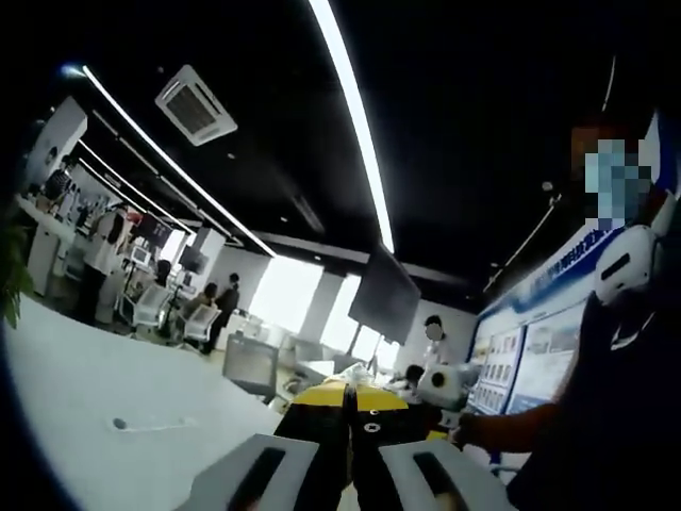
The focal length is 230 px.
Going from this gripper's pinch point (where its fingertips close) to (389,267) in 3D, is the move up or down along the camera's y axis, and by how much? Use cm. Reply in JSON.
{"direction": "up", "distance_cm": 10.4}

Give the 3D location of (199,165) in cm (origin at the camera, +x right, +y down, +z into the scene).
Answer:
(-263.4, -196.2, 284.4)

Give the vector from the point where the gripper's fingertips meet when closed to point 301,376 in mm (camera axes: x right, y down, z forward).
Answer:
(-543, 995, 2107)

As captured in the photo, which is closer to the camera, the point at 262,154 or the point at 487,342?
the point at 262,154

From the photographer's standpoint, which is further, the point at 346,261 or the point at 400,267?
the point at 346,261

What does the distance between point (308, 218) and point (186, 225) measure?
4.948 m

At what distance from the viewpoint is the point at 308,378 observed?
85.87 inches

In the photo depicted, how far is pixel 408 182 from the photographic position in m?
2.321

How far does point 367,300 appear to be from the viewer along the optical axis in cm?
93.2

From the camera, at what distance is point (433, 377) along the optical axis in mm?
301

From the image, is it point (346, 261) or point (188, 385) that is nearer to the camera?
point (188, 385)

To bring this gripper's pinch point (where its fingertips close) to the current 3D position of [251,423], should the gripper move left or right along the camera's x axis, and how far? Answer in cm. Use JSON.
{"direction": "left", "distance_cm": 35.6}

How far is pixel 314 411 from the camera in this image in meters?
0.081

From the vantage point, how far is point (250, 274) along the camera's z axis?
5.669m

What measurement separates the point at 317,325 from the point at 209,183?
375.1 cm

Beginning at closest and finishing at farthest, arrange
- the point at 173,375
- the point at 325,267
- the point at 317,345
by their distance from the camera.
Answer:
the point at 173,375, the point at 317,345, the point at 325,267

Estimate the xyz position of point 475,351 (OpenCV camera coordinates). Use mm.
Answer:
(2142, 1264, 3368)

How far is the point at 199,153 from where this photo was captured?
100.12 inches

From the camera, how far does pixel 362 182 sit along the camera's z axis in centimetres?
261.1

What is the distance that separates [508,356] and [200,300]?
12.608ft

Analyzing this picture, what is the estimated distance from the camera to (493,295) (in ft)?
11.195

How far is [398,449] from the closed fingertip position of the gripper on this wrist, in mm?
75

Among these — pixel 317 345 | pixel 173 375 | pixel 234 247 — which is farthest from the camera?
pixel 234 247

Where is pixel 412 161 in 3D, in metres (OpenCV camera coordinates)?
(0.613, -1.205, 2.016)

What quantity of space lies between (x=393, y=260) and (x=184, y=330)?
270.0 centimetres

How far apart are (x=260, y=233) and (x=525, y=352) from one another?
5.272 meters

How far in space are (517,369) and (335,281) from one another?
4142mm
